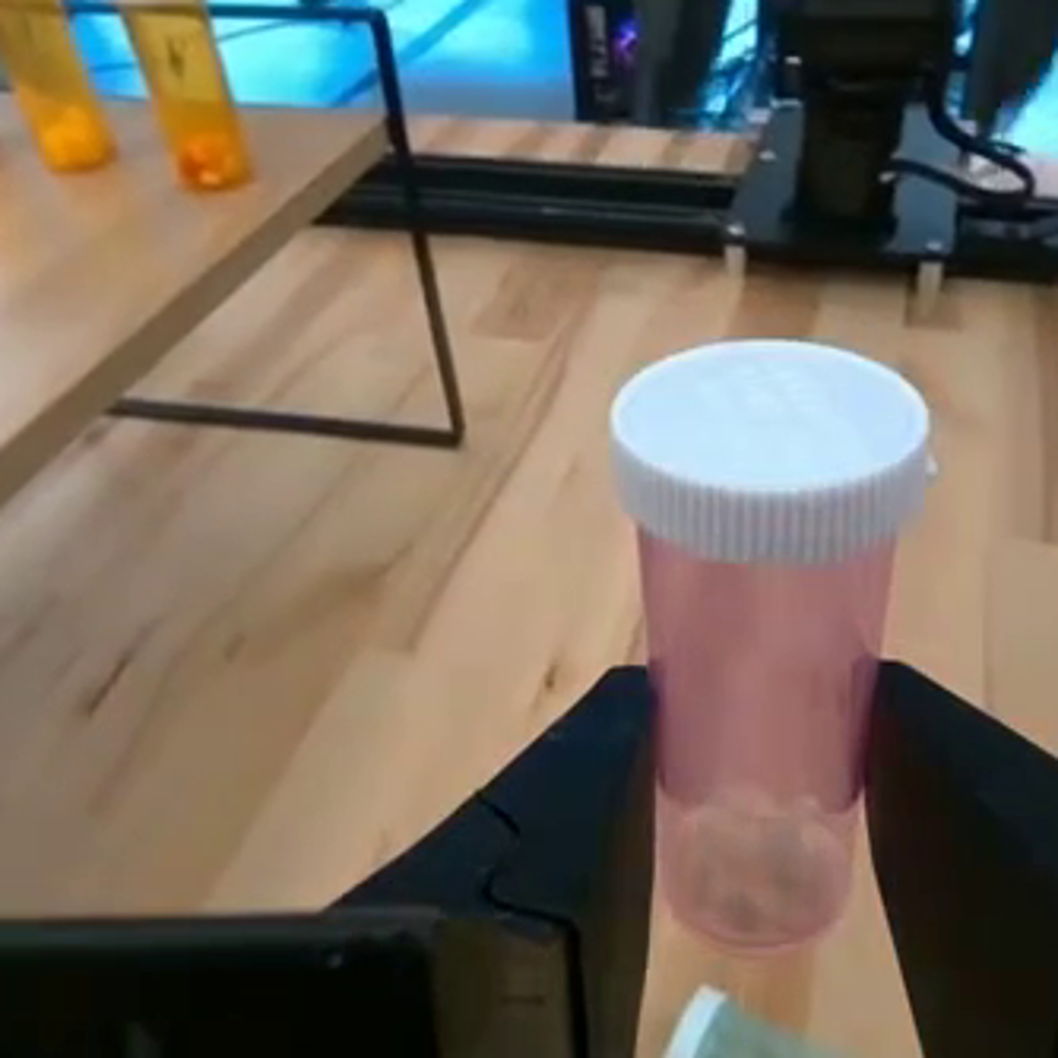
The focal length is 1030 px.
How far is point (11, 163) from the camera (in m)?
0.35
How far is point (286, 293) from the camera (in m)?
0.59
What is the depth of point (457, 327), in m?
0.55
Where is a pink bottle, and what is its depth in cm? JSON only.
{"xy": [768, 432], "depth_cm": 8.9}
